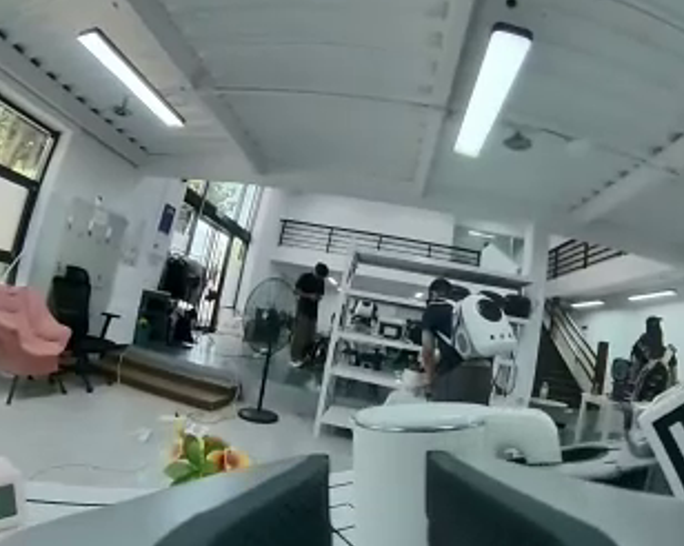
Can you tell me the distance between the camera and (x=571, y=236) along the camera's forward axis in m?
3.43

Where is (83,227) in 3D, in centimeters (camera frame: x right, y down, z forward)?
(-273.6, -51.3, 313.4)

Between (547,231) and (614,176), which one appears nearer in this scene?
(614,176)

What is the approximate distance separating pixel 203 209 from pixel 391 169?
283.7 centimetres

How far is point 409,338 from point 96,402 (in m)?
2.89

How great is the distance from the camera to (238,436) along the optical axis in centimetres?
257.5

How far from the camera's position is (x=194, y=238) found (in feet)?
15.66

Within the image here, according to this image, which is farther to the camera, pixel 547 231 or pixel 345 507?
pixel 547 231

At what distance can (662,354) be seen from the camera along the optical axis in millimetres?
2308

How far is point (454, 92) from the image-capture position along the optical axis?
2.21 metres

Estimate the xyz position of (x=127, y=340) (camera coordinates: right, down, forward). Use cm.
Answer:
(-272.4, 81.4, 386.8)

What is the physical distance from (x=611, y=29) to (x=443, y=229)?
347.2 centimetres

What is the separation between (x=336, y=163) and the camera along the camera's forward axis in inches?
147.10

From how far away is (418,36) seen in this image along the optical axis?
1.81 metres

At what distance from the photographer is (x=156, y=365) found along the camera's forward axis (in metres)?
3.36

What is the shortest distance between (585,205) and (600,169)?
0.75 metres

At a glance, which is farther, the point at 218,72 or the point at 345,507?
the point at 218,72

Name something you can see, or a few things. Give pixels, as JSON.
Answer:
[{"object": "kettle", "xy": [416, 462]}]
